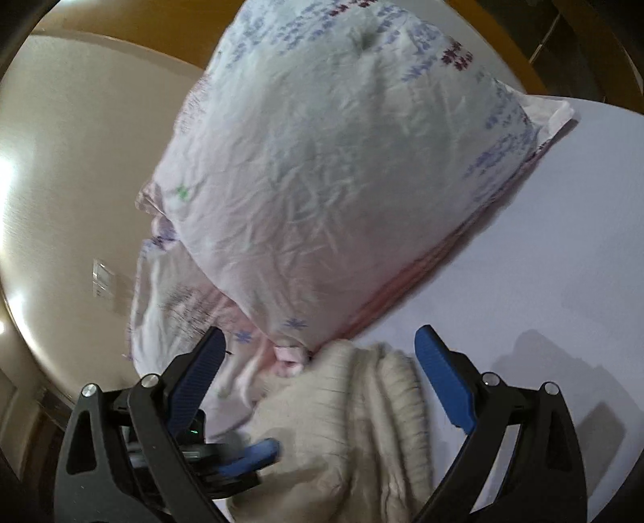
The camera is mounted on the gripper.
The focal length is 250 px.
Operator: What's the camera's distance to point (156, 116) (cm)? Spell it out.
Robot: Thirty-four centimetres.
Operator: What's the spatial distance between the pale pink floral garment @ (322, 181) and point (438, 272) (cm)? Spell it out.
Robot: Fourteen centimetres.
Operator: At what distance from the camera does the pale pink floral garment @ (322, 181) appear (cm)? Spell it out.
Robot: Eighteen centimetres.
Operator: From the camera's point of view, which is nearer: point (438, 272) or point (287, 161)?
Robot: Point (287, 161).
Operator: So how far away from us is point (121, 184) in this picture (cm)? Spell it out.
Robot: Thirty-eight centimetres.
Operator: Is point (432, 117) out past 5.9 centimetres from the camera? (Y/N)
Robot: Y.
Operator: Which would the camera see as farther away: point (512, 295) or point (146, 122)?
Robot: Point (146, 122).
